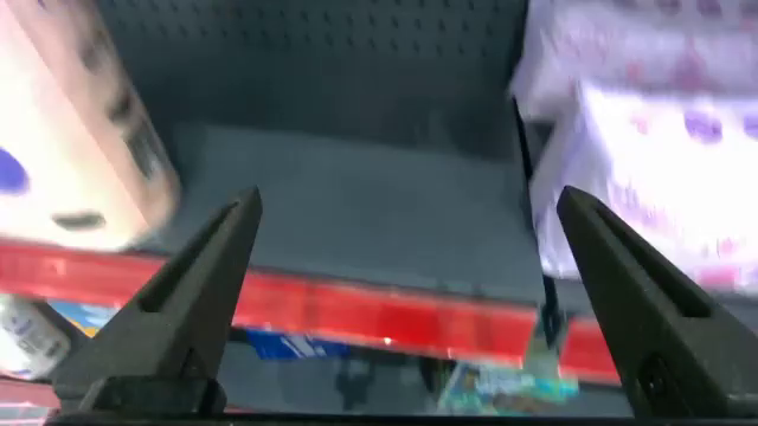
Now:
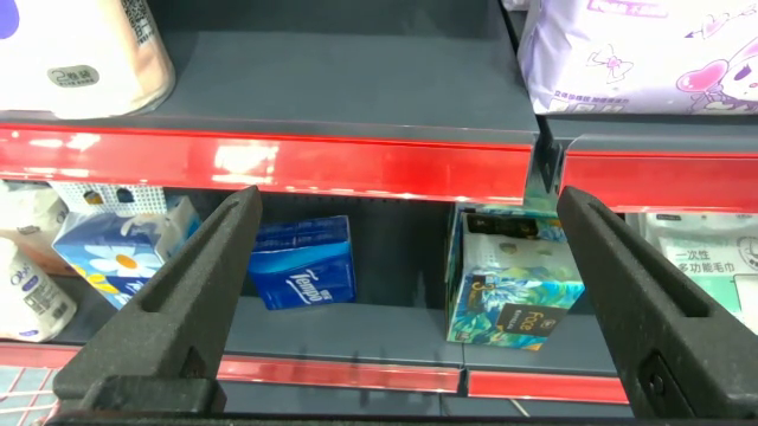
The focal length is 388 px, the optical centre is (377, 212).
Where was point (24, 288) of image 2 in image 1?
[18, 331]
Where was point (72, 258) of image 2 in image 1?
[68, 313]
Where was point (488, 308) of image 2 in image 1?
[481, 394]
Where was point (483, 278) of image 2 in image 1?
[478, 372]
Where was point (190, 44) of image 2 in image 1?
[198, 141]
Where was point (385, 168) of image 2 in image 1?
[384, 319]
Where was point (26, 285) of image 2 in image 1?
[20, 329]
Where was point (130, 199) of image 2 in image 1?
hidden
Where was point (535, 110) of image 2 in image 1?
[544, 270]
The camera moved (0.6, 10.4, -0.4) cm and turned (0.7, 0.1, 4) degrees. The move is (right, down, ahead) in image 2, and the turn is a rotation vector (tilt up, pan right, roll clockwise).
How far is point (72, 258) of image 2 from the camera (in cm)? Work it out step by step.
Same point in image 1: (68, 313)
Lens distortion: small
Without the rotation = (68, 313) rotated by (-0.7, -0.1, -4) degrees = (74, 340)
Parallax in y = 340 - 258 = 82 px
Pixels from centre = 340 - 212 = 128 px
Depth = (focal length * move down - pixels from centre * move ahead) / parallax = (388 * 10.4 - 128 * (-0.4)) / 82 = (4035.2 - (-51.2)) / 82 = 4086.4 / 82 = 49.8 cm
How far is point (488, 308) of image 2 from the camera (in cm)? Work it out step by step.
Same point in image 1: (481, 394)
Lens distortion: small
Without the rotation = (481, 394) rotated by (-0.7, -0.1, -4) degrees = (494, 392)
Parallax in y = 392 - 308 = 84 px
Pixels from centre = 392 - 212 = 180 px
Depth = (focal length * move down - pixels from centre * move ahead) / parallax = (388 * 10.4 - 180 * (-0.4)) / 84 = (4035.2 - (-72)) / 84 = 4107.2 / 84 = 48.9 cm
